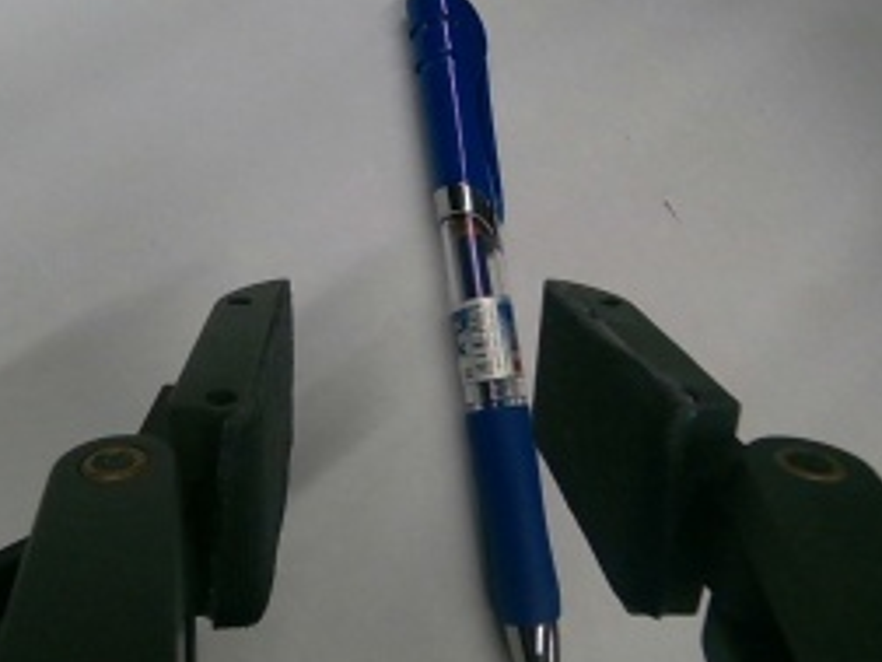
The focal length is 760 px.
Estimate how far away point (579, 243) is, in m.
0.167
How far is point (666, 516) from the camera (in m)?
0.077
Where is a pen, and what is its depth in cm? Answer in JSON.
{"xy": [449, 36], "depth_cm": 15.6}
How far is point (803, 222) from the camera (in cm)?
19.1
